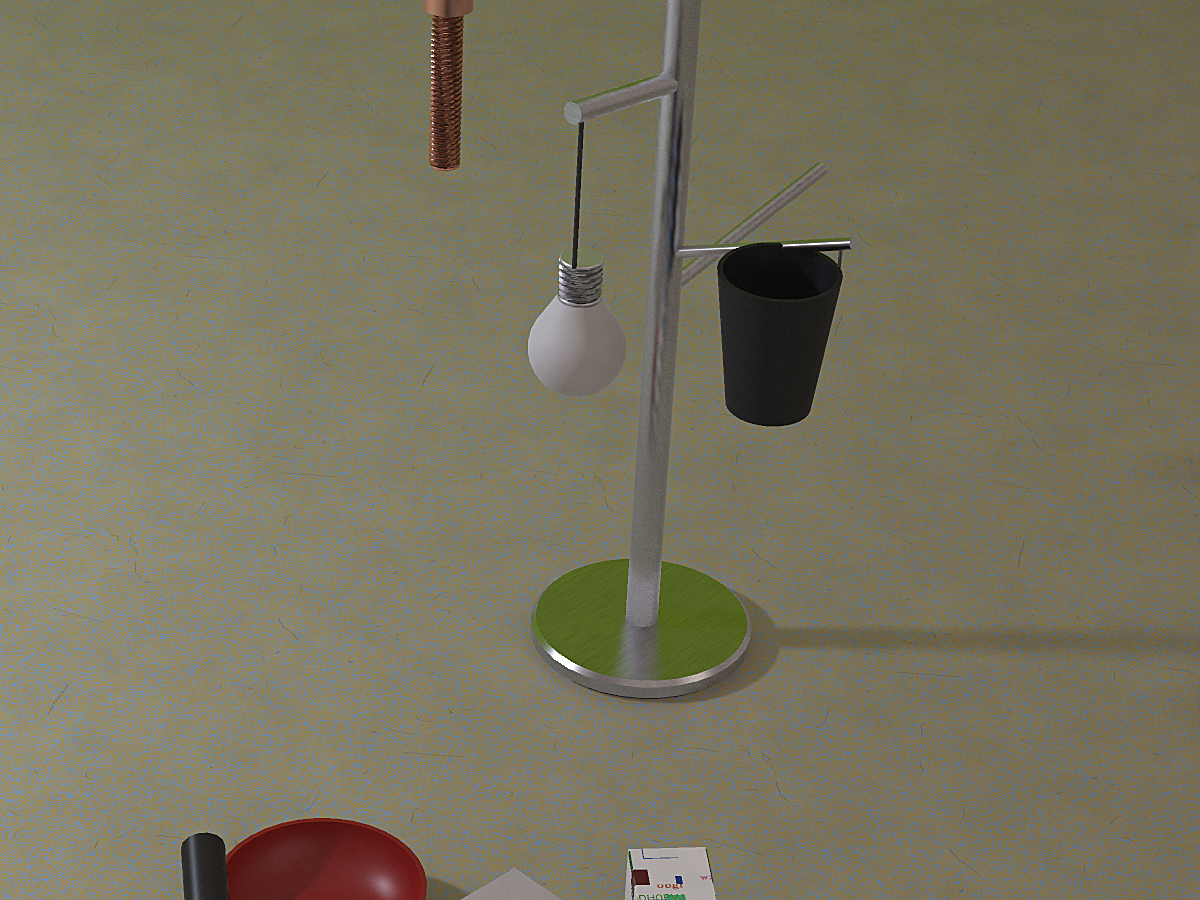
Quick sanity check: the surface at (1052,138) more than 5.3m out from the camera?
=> no
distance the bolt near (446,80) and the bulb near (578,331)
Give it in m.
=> 0.22
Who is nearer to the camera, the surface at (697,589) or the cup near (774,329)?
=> cup near (774,329)
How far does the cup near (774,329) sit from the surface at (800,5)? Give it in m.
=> 1.19
